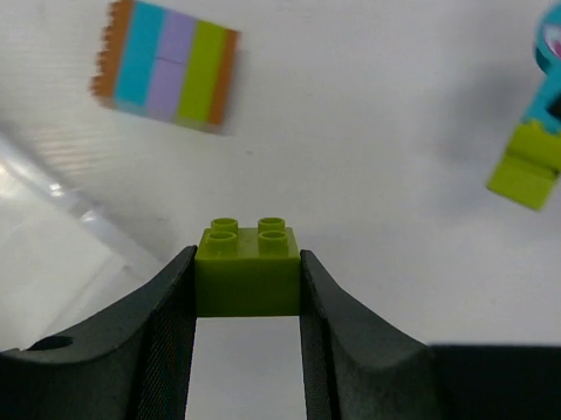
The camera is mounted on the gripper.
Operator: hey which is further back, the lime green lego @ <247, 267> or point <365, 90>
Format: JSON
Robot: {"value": "point <365, 90>"}
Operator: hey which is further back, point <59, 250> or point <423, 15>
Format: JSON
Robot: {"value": "point <423, 15>"}
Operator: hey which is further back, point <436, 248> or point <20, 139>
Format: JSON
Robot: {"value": "point <436, 248>"}
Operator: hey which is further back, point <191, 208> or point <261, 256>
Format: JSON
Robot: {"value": "point <191, 208>"}
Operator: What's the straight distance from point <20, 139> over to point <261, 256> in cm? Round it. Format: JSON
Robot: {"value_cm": 23}
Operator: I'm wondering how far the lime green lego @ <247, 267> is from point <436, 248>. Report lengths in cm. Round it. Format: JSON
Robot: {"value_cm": 28}
